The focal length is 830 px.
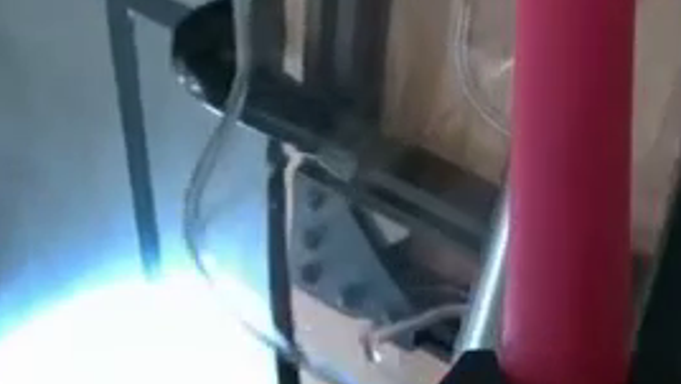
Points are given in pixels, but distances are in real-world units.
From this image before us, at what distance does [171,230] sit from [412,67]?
6.004 ft

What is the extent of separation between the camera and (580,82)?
0.095 meters

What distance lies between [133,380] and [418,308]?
2.489 metres

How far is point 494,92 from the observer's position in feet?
0.846

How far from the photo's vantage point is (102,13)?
178.5cm

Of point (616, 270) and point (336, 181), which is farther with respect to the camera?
point (336, 181)

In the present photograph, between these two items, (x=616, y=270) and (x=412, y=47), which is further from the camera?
(x=412, y=47)

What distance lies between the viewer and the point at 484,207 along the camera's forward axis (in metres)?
0.268

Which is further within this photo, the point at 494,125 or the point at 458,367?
the point at 494,125

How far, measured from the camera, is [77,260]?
244.0 cm

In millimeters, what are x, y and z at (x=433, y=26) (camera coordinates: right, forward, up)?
(30, 260, 52)

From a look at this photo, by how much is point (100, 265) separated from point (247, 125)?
85.94 inches

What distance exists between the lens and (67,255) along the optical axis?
2.454 meters

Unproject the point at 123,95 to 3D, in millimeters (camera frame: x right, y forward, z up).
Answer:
(-452, 1882, 203)

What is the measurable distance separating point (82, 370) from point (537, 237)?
2.926 metres

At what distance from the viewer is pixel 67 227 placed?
236.0cm

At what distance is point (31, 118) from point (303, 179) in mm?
2034

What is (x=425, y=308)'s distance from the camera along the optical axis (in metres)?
0.293

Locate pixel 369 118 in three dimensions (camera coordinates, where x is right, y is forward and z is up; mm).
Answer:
(11, 278, 24)

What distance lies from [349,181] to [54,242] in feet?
7.614

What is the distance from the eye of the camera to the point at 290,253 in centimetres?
31.5
